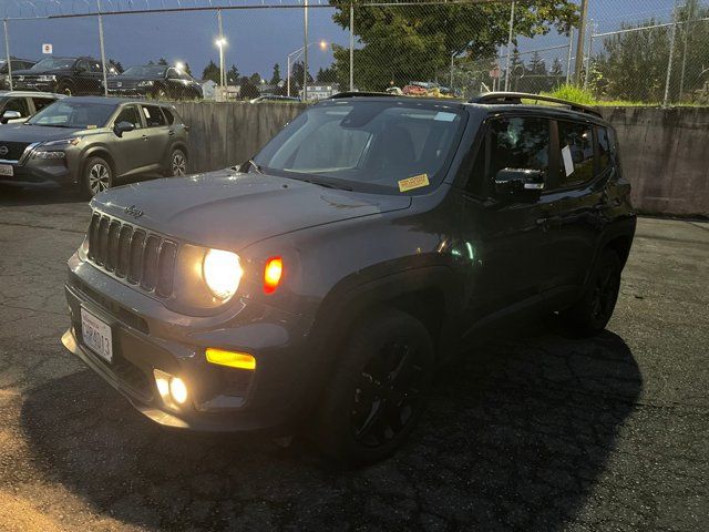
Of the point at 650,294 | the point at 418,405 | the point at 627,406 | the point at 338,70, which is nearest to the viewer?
the point at 418,405

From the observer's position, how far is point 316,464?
2.79m

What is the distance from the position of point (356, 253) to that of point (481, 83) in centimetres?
1387

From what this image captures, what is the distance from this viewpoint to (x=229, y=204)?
2.65m

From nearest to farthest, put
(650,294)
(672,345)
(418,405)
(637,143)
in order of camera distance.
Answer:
(418,405), (672,345), (650,294), (637,143)

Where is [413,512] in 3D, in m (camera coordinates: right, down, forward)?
(0.25, 1.03, 2.48)

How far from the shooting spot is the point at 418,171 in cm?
312

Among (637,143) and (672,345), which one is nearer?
(672,345)

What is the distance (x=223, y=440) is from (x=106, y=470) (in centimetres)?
71

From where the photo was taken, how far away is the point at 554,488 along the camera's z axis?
2699mm

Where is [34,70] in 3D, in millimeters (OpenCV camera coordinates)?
(-10255, -6274, 19062)

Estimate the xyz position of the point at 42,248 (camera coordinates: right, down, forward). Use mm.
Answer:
(-3445, -190, 6562)

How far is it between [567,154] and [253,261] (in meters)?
2.59

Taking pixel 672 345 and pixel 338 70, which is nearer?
pixel 672 345

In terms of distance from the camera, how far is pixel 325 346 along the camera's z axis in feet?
7.85

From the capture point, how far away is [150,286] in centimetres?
253

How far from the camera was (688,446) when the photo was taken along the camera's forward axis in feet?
10.2

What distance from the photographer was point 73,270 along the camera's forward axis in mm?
3004

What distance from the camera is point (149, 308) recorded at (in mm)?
2410

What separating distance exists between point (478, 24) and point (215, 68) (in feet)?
22.5

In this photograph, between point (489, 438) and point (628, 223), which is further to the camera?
point (628, 223)

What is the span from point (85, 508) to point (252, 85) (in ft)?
46.9

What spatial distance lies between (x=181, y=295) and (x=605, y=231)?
3.19 m
